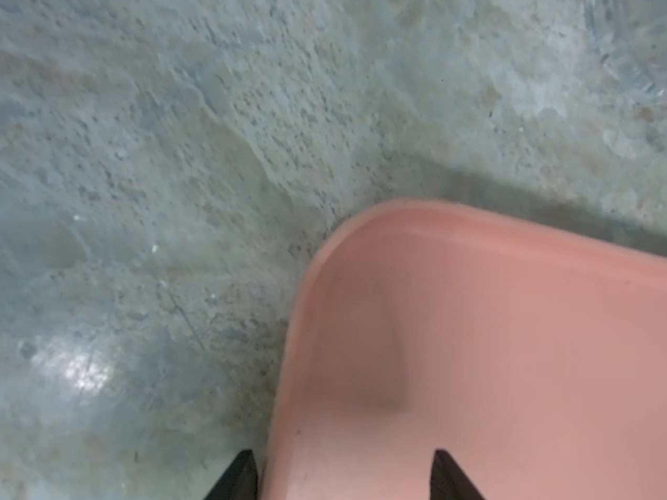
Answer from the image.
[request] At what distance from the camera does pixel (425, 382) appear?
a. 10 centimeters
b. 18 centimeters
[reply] a.
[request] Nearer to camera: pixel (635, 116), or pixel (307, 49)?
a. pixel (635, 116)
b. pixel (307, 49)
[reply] b.
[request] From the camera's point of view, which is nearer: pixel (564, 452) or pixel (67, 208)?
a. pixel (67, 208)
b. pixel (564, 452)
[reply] a.
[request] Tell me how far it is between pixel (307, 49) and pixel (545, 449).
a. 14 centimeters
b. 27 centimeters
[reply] a.
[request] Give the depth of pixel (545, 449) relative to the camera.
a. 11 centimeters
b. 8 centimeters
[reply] a.
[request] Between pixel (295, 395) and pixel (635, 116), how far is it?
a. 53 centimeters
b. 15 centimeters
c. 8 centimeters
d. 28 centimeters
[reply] b.
